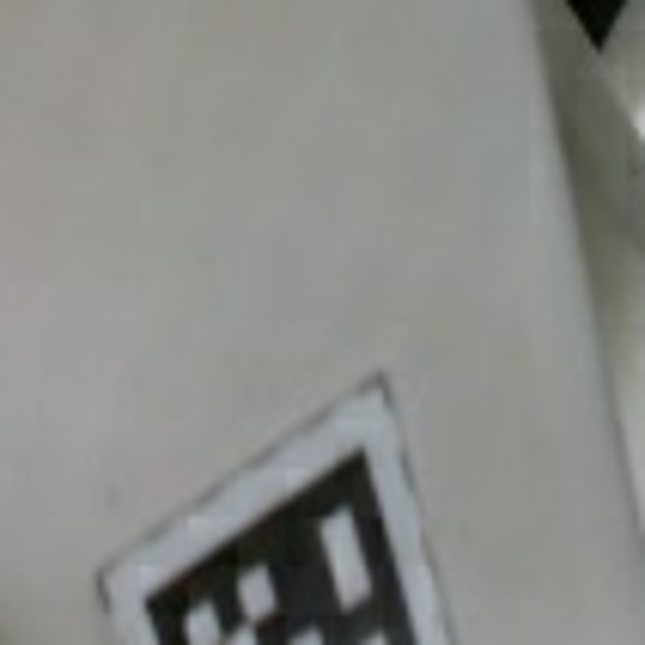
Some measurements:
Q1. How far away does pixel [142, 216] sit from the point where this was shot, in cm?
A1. Its depth is about 7.7cm.

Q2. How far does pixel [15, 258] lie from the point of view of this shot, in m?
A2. Around 0.078m.

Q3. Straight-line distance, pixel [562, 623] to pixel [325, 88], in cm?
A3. approx 3.5cm

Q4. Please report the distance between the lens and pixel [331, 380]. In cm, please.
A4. 8.0cm, roughly.

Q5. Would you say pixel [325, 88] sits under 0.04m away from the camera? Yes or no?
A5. no

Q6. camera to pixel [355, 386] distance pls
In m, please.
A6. It's roughly 0.080m from the lens.

